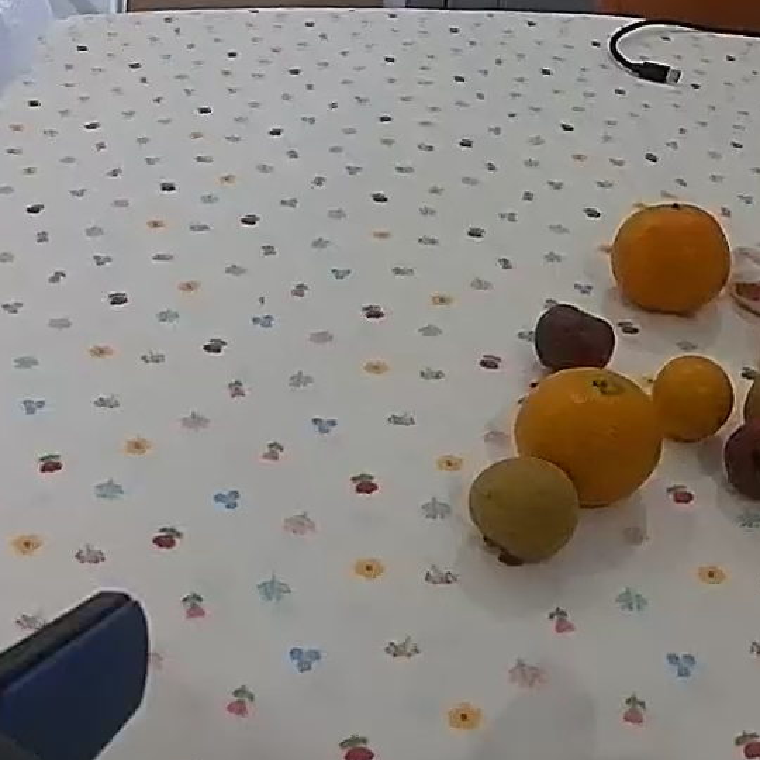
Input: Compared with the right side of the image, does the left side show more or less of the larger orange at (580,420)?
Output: Less
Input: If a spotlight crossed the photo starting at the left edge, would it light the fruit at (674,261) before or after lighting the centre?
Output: After
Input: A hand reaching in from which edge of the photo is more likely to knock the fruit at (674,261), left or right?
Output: Right
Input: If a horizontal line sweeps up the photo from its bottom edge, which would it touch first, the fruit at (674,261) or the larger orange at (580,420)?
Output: The larger orange
